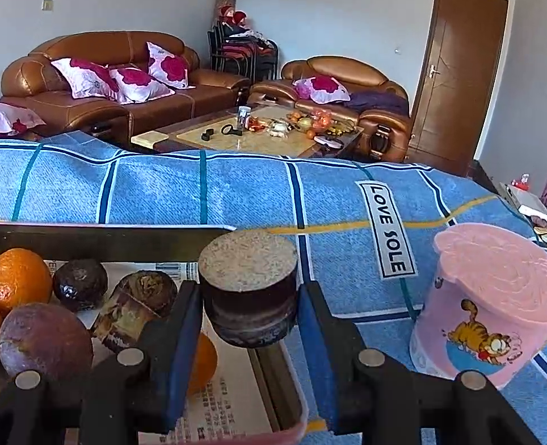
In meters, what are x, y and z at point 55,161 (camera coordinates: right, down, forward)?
(-0.183, -0.049, 0.250)

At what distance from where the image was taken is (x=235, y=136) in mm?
1573

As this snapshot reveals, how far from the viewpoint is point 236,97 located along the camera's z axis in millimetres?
3103

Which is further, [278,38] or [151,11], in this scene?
[278,38]

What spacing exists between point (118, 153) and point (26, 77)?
2158 mm

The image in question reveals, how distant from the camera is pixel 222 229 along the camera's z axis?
0.232 meters

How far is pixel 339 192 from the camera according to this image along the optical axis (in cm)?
29.7

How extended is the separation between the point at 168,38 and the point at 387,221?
329.9 cm

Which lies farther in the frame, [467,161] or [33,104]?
[467,161]

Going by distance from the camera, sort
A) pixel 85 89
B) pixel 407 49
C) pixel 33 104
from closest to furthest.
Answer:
pixel 33 104, pixel 85 89, pixel 407 49

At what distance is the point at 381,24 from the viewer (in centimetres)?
335.6

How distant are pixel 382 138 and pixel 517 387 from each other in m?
2.921

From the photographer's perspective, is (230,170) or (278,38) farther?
(278,38)

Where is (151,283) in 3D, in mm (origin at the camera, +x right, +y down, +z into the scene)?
(-73, 37, 199)

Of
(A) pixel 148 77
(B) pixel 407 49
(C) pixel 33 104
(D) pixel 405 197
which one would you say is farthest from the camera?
(B) pixel 407 49

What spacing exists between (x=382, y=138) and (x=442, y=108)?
1.372m

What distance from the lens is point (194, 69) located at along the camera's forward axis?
3159mm

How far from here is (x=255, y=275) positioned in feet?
0.354

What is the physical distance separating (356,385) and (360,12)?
4.194 m

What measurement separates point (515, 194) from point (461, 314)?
1821 mm

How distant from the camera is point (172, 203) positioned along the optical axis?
26.4 centimetres

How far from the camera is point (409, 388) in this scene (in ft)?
0.216

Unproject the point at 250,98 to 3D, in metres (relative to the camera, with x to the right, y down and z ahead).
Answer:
(-0.205, -1.151, 3.107)
